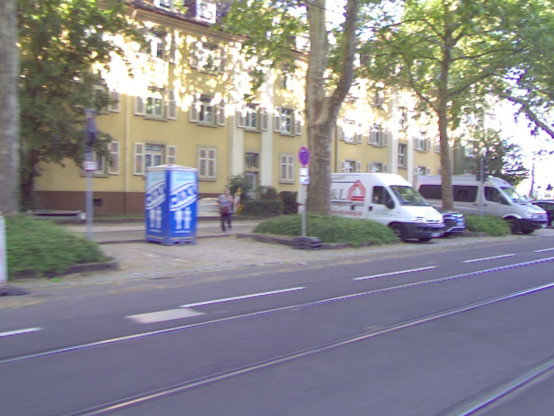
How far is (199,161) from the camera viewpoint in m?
28.8

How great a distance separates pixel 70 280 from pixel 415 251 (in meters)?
9.48

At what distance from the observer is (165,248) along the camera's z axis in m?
13.9

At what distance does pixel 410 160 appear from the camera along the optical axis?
148ft

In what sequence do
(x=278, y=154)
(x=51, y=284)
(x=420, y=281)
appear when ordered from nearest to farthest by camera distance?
(x=51, y=284) < (x=420, y=281) < (x=278, y=154)

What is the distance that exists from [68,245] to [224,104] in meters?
21.3

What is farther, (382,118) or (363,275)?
(382,118)

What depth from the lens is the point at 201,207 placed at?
2445 cm

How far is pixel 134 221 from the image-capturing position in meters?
21.0

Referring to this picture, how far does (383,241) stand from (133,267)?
9176 millimetres

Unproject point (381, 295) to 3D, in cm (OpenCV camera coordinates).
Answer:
(153, 125, 810)

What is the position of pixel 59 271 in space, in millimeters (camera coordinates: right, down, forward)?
(-4020, 1137, 9234)

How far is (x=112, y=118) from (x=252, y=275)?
1724 cm

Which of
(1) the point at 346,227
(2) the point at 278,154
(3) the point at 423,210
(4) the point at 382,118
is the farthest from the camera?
(4) the point at 382,118

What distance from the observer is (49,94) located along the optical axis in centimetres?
1918

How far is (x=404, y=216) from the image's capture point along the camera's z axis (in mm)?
18304

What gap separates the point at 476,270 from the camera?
11.2 m

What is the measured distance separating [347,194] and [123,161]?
37.8 feet

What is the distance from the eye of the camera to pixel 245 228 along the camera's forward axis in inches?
784

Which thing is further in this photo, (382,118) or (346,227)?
(382,118)

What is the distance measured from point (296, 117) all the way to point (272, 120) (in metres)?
2.27

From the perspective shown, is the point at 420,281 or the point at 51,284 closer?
the point at 51,284

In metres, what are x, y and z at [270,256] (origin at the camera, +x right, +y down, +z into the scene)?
(-0.20, 1.18, 13.36)
